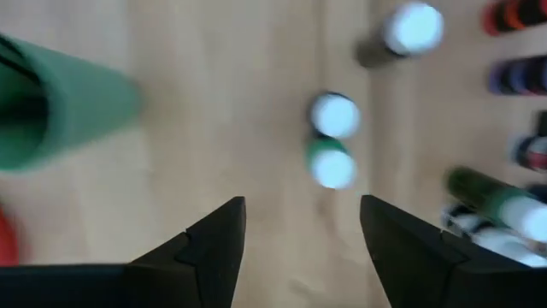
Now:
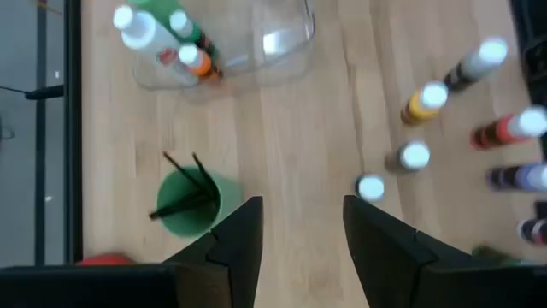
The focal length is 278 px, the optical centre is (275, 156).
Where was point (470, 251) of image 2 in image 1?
[446, 173]
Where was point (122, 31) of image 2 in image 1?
out of view
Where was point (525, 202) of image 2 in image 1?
[528, 111]
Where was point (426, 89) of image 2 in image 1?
out of view
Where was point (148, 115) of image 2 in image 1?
out of view
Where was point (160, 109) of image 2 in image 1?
out of view
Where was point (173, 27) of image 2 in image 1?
out of view
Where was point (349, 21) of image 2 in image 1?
out of view
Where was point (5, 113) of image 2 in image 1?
out of view
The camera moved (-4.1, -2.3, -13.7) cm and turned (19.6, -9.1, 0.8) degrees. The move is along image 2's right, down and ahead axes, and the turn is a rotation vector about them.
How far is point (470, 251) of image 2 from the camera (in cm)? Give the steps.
Match in image 1: (446, 173)
Lens distortion: small
With the camera's turn undone = (446, 173) rotated by (-19.6, 9.1, -0.8) degrees = (536, 281)
Shift in x = 536 − 470 = 66 px
Pixels from centre = 536 − 275 = 261 px
Depth = (focal length × move right − pixels from centre × move ahead) / shift = (278 × (-4.1) − 261 × (-13.7)) / 66 = (-1139.8 − (-3575.7)) / 66 = 2435.9 / 66 = 36.9 cm
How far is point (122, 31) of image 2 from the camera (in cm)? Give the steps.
Match in image 1: out of view, so can't triangulate
Depth by eye ≈ 32.9 cm
